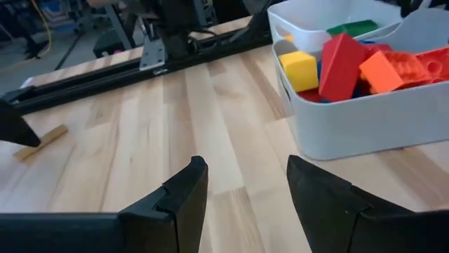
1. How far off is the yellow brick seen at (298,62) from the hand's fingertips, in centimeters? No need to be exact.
~15cm.
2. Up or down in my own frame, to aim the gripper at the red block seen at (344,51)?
Up.
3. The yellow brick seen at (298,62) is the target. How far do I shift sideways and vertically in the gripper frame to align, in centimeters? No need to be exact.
6cm right; 4cm up.
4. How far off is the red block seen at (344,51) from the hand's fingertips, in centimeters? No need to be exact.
~15cm.
